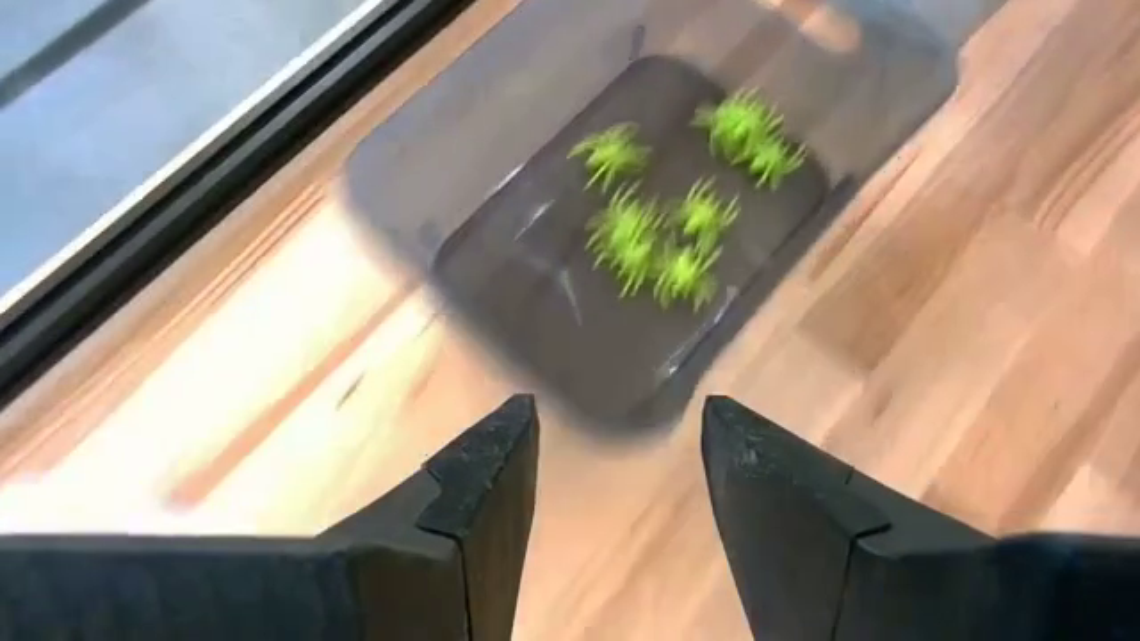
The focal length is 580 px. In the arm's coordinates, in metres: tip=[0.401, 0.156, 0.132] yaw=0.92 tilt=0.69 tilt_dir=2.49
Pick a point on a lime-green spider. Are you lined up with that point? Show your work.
Lime-green spider: pixel (611, 150)
Going straight down, the gripper lands at: (602, 482)
Offset right in the picture ~ 0.007 m
Offset up in the picture ~ 0.152 m
Picture right, in the arm's axes = (cos(yaw), sin(yaw)) = (cos(0.92), sin(0.92)) = (0.606, 0.796)
Picture up, in the arm's axes = (-sin(yaw), cos(yaw)) = (-0.796, 0.606)
Move = offset right * picture right + offset up * picture up = 0.007 * (0.606, 0.796) + 0.152 * (-0.796, 0.606) = (-0.117, 0.098) m
New position = tip + move = (0.401, 0.156) + (-0.117, 0.098) = (0.284, 0.254) m
Distance to move = sqrt((-0.117)**2 + 0.098**2) = 0.153 m
Lined up (within 0.02 m)? 0.153 >= 0.02, so no
